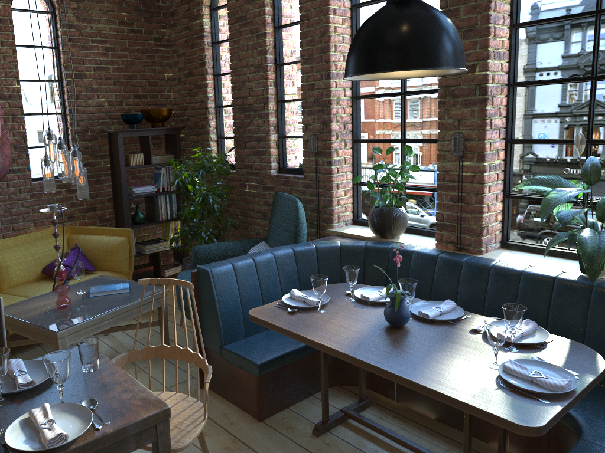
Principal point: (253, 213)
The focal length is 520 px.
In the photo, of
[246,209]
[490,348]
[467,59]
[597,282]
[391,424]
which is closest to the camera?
[490,348]

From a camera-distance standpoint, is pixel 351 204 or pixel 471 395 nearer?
pixel 471 395

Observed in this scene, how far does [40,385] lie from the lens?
201 cm

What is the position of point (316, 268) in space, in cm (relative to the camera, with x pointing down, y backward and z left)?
(38, -359, -44)

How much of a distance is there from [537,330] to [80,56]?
4.47m

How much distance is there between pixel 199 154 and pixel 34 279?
185cm

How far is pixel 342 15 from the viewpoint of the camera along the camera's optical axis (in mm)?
3925

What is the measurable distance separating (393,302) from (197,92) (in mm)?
3455

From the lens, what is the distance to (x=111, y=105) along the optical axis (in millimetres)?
5282

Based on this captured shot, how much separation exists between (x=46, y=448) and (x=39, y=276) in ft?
11.0

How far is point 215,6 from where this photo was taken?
508 centimetres

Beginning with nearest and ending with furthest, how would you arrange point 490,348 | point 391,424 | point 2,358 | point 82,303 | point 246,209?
point 2,358, point 490,348, point 391,424, point 82,303, point 246,209

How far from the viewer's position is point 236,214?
5079 millimetres

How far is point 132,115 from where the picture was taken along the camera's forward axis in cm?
504

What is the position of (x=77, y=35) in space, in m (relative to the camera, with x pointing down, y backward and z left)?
(-1.71, -4.99, 1.69)

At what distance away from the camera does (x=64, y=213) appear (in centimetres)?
510

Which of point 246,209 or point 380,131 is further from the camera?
point 246,209

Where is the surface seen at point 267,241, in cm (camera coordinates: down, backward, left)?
(24, -439, -13)

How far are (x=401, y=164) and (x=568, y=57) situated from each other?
4.11 feet

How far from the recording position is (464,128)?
3151 millimetres

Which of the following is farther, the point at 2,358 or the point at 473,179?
the point at 473,179

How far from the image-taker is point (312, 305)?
290 centimetres

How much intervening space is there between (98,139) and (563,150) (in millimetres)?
4043
